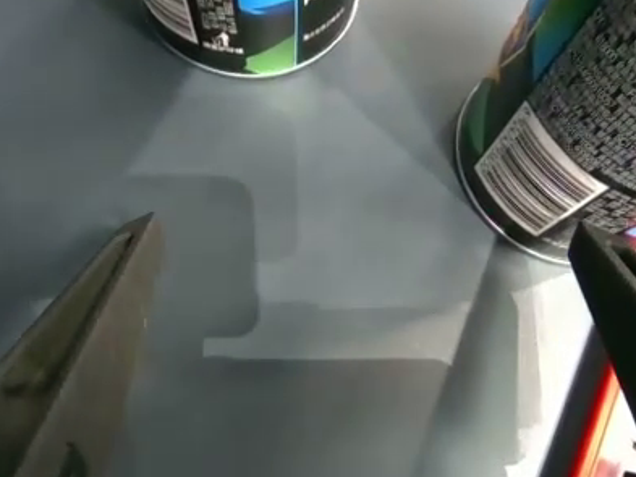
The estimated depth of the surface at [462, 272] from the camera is 14.8 cm.
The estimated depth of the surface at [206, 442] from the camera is 13.4 cm.
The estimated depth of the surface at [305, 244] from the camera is 15.1 cm.
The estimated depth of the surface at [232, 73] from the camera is 16.4 cm.
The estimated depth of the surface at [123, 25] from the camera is 17.4 cm.
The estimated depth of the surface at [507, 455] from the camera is 13.2 cm.
